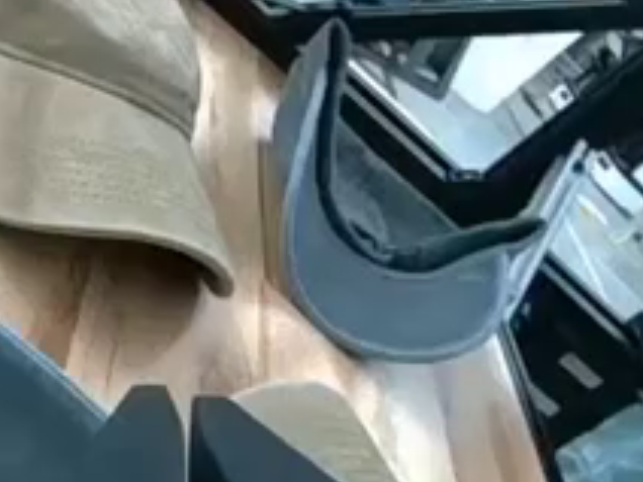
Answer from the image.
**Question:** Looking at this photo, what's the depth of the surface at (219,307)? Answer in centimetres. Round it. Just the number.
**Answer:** 42

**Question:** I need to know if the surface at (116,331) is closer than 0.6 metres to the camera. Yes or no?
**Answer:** yes

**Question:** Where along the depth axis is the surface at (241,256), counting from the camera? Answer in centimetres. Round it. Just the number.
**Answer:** 47

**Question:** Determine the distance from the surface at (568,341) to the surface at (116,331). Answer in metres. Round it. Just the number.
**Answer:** 0.58

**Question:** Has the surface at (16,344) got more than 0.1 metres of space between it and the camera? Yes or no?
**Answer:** yes

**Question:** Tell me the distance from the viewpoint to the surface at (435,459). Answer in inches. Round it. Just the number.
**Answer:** 19

